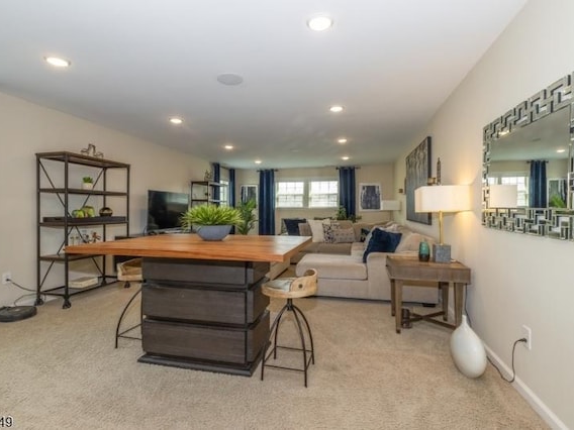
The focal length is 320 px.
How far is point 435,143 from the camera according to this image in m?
4.05

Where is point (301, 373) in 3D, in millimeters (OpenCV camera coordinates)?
(101, 1111, 2221)

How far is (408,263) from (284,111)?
7.60 feet

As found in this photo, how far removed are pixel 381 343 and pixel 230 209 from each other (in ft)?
5.63

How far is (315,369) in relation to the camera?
227 centimetres

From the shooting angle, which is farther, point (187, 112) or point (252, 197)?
point (252, 197)

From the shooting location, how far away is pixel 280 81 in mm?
3017

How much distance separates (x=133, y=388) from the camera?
202 centimetres

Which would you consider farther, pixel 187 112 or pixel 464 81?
pixel 187 112

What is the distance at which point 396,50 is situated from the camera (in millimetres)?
2473

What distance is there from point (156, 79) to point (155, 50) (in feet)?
1.82

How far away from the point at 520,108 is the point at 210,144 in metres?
4.93

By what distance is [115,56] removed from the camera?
2.52 meters

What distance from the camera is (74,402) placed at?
1.87 m

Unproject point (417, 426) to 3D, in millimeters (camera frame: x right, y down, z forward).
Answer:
(692, 1120, 1693)

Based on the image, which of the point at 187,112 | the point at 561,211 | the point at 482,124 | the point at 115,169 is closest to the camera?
the point at 561,211

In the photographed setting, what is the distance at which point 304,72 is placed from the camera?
2.82 metres

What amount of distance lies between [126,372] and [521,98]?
3162mm

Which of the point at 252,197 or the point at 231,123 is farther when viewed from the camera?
the point at 252,197

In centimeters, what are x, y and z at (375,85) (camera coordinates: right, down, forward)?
(87, -127, 313)

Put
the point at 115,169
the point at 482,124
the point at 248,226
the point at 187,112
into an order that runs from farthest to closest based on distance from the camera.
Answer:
the point at 248,226 → the point at 115,169 → the point at 187,112 → the point at 482,124

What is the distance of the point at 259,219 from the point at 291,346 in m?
6.73

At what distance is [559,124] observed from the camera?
5.35 feet
